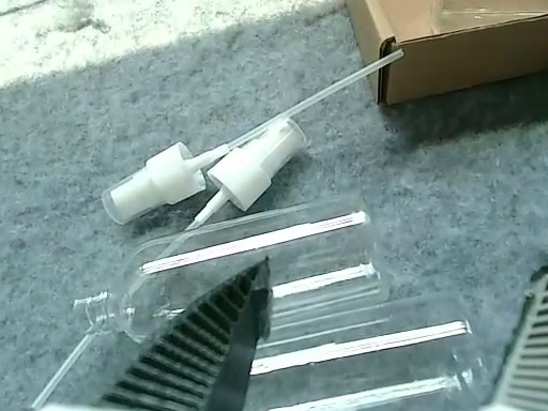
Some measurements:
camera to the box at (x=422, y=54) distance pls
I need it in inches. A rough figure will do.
~7 in
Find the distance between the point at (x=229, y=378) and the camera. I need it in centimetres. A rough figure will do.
~10 cm
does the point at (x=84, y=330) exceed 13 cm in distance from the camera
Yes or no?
yes
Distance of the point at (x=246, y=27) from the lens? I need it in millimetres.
~252 mm
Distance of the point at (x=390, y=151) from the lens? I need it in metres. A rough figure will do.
~0.21 m
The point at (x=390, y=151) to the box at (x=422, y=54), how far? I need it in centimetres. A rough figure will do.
~4 cm
